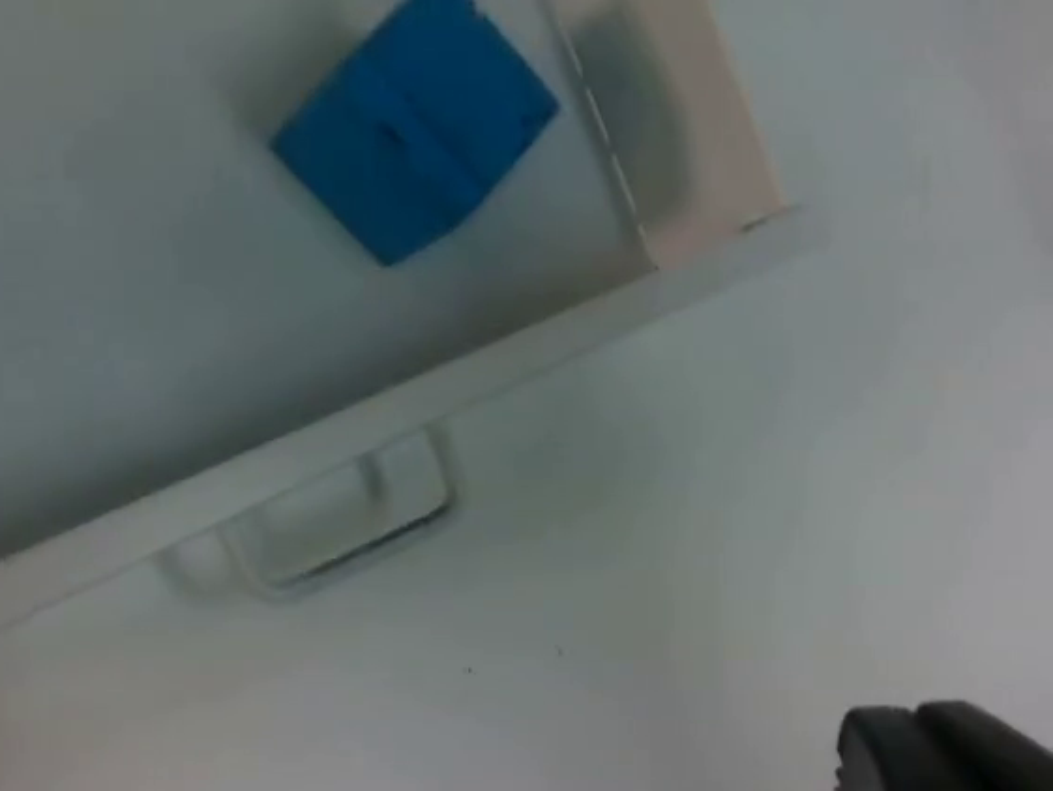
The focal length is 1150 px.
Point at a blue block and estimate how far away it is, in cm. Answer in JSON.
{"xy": [416, 130], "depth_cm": 30.5}
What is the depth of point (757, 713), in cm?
37.8
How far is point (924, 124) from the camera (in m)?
0.475
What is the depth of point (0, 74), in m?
0.321
